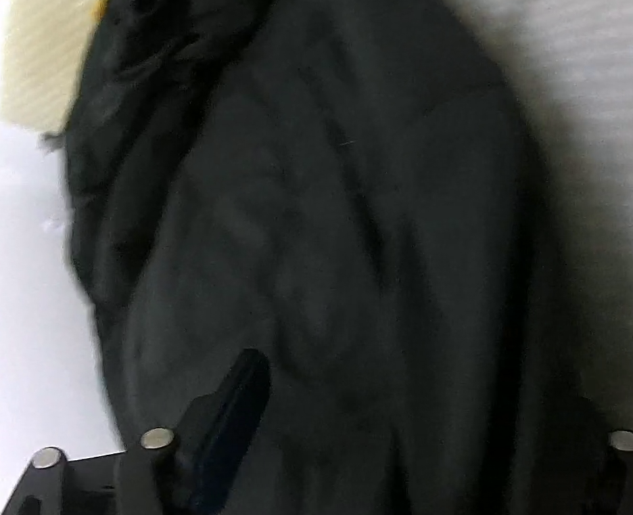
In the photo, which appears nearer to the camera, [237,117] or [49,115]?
[237,117]

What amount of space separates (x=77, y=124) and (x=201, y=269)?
0.204 m

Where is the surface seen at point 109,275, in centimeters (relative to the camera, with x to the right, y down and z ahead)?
(-19.6, 1.8, 35.7)

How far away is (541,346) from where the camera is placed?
0.082m

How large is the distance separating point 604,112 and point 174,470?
15.1 cm

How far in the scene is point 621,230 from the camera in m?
0.097

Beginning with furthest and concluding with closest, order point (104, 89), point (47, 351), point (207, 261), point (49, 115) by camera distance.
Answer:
point (47, 351), point (49, 115), point (104, 89), point (207, 261)

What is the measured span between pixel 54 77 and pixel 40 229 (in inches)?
29.66

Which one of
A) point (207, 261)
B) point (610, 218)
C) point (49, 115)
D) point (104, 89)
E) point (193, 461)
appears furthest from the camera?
point (49, 115)

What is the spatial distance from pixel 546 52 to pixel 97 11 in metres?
1.227

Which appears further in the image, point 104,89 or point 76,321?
point 76,321

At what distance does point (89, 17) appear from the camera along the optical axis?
3.014ft

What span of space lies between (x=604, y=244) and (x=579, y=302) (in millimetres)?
20

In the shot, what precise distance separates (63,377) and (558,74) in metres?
1.704

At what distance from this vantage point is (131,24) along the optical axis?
0.218 meters

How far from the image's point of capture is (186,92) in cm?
23.9

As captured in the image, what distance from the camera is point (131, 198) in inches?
11.33

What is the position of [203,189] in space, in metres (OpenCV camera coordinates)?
(-0.065, -0.038, 0.231)

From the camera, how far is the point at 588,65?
10.2cm

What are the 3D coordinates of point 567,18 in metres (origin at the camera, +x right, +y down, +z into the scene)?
(0.083, -0.083, 0.107)

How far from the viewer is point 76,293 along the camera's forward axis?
1.528 metres

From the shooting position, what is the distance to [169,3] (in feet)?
0.705
